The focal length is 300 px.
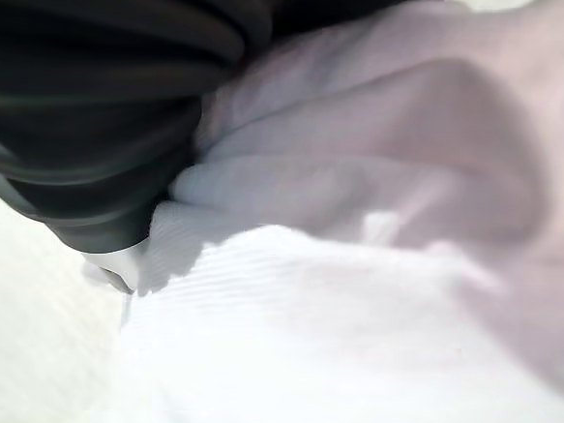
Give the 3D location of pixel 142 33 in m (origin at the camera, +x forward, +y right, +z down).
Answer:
(0.055, -0.025, -0.032)

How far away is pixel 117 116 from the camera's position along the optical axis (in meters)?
0.060

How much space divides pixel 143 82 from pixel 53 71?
1.5 cm

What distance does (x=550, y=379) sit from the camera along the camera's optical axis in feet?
0.312

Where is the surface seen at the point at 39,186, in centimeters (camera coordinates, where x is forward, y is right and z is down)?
(6.7, -5.6, -0.6)

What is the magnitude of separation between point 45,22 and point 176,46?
2.0cm

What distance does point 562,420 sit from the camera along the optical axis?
0.305 ft

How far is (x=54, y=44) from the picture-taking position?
0.047 metres

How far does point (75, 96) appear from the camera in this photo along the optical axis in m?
0.052

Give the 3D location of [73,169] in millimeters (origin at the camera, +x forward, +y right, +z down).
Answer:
(58, -42, -8)

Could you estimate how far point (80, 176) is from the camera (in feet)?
0.202

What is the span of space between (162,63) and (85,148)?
0.070ft

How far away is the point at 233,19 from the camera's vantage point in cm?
6.8

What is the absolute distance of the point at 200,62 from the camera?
0.065 metres

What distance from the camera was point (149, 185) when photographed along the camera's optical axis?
66 mm

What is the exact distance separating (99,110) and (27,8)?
0.020 m
